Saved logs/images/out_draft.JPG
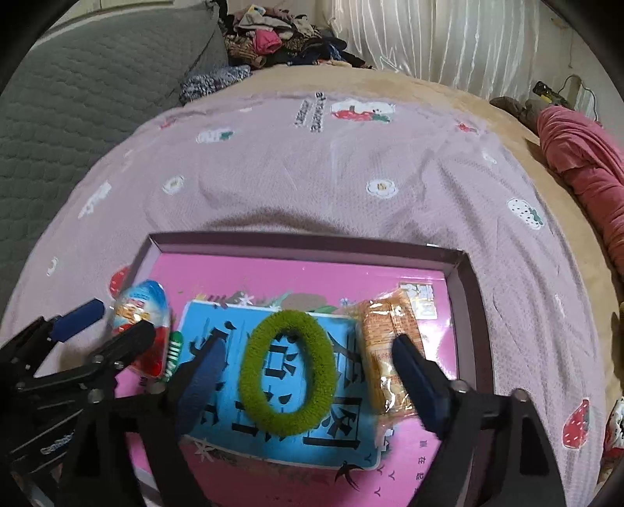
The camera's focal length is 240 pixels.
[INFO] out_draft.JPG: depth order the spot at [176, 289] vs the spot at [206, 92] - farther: The spot at [206, 92]
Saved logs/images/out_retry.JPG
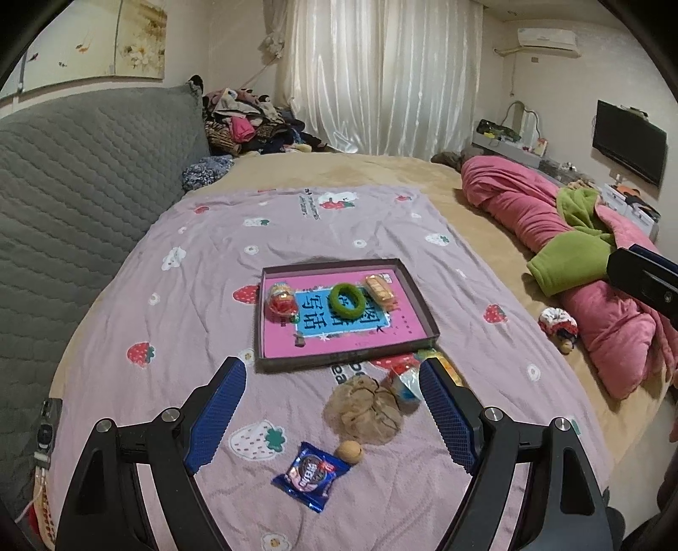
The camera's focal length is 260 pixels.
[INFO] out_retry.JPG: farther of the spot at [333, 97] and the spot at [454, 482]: The spot at [333, 97]
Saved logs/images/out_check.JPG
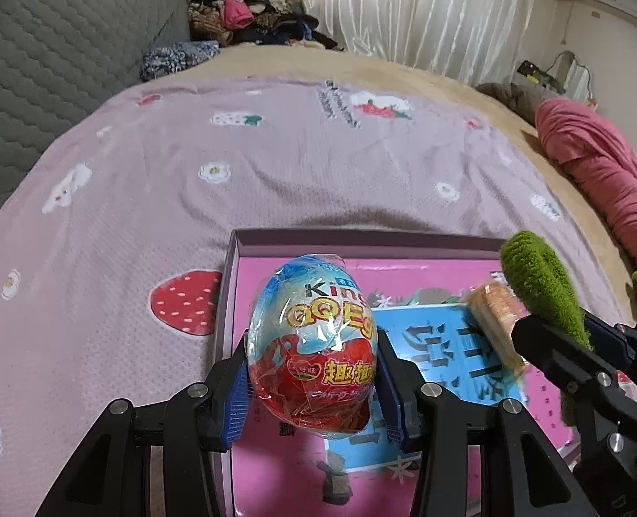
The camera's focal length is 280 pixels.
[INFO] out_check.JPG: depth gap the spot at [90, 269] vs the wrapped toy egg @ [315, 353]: 101 millimeters
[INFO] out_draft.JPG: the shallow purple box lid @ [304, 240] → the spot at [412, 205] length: 129 millimeters
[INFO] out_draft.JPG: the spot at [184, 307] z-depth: 191 millimeters
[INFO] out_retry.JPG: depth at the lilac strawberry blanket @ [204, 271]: 559 millimeters
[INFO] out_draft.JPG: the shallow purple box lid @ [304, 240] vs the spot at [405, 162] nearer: The shallow purple box lid @ [304, 240]
